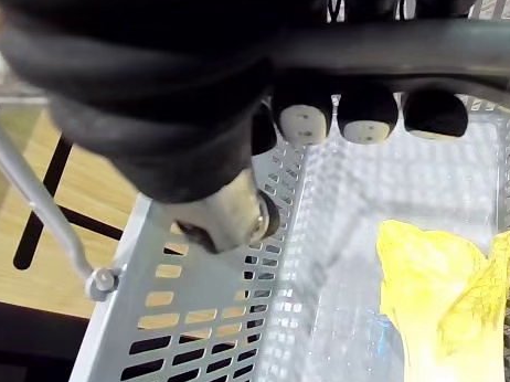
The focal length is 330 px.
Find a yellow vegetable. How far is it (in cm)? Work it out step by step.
Position in the image: (443, 292)
Opposite edges: (381, 309), (503, 316)
Apparent span = sqrt((503 - 381)^2 + (316 - 309)^2) = 122 px
Real span: about 8.8 cm
Depth = focal length * real span / apparent span = 330 * 8.8 / 122 = 23.8 cm
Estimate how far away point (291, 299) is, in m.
0.323
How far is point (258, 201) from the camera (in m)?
0.097
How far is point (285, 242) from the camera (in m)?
0.343
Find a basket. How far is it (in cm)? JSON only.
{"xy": [274, 319], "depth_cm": 32.2}
